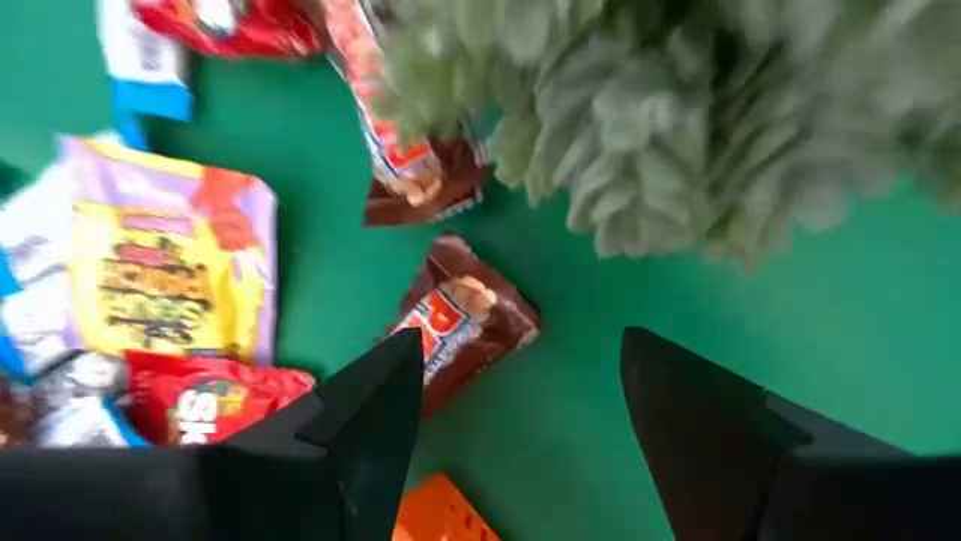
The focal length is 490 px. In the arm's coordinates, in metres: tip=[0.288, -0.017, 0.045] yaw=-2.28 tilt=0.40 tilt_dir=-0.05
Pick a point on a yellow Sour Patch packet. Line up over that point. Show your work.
Yellow Sour Patch packet: at (174, 250)
Spot straight below the gripper: (549, 321)
Error right in the picture ≈ -0.129 m
Error up in the picture ≈ 0.023 m
Picture right, in the arm's axes = (cos(yaw), sin(yaw)) = (cos(-2.28), sin(-2.28)) = (-0.651, -0.759)
Picture up, in the arm's axes = (-sin(yaw), cos(yaw)) = (0.759, -0.651)
Move = error right * picture right + error up * picture up = -0.129 * (-0.651, -0.759) + 0.023 * (0.759, -0.651) = (0.101, 0.083) m
New position = tip + move = (0.288, -0.017) + (0.101, 0.083) = (0.389, 0.066) m
Distance to move = sqrt(0.101^2 + 0.083^2) = 0.131 m
Lined up to begin with (within 0.02 m)? 0.131 >= 0.02, so no
